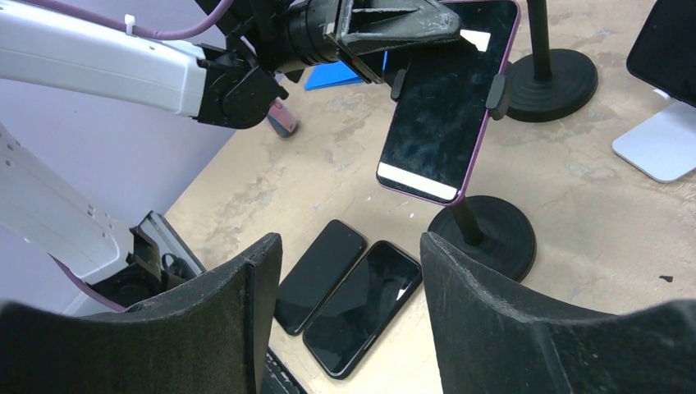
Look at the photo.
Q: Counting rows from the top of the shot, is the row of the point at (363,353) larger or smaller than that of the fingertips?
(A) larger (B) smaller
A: A
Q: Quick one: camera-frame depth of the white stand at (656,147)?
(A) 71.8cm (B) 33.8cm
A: B
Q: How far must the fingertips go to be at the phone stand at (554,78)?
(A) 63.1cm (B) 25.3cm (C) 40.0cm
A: C
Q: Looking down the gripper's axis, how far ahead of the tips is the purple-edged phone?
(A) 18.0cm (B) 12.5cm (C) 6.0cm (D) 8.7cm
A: B
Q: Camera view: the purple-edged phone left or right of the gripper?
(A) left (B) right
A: B
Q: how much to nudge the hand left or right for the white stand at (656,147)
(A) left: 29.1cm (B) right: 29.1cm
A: B
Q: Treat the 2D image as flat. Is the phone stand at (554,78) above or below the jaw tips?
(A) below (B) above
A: B
